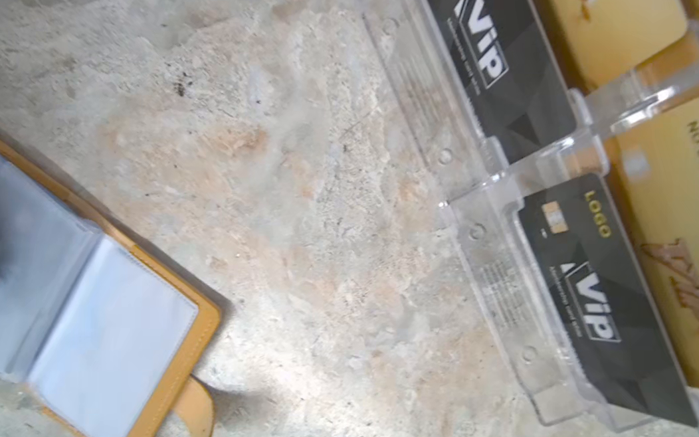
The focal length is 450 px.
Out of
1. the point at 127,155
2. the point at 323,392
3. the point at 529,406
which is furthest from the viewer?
the point at 127,155

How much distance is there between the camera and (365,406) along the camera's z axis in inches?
9.24

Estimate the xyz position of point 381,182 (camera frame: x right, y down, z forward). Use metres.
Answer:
(0.017, -0.016, 0.228)

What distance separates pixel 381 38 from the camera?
22.5 centimetres

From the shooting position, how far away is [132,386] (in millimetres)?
269

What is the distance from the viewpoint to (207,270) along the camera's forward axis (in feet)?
0.83

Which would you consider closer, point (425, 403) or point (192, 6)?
point (425, 403)

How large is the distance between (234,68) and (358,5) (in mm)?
70

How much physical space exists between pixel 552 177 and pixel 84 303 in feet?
0.83

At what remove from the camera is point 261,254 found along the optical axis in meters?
0.25

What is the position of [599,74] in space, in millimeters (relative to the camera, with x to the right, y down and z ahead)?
(82, -44, 137)

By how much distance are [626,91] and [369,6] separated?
134 mm

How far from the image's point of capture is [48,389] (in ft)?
0.93

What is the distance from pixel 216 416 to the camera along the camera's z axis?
10.13 inches

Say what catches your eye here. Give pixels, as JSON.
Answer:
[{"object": "clear acrylic stand", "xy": [650, 96]}]

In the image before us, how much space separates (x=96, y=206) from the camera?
27.1cm

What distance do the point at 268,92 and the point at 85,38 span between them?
0.10 meters

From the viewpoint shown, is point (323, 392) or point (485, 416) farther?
point (323, 392)
